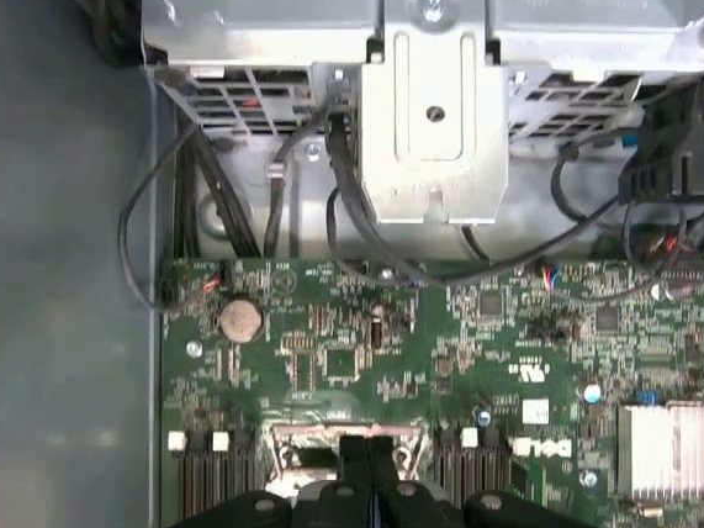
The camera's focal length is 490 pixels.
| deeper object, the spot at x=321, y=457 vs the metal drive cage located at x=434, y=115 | spot at x=321, y=457 |
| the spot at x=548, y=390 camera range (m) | 0.24 |
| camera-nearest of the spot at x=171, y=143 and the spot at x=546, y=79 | spot at x=546, y=79 |
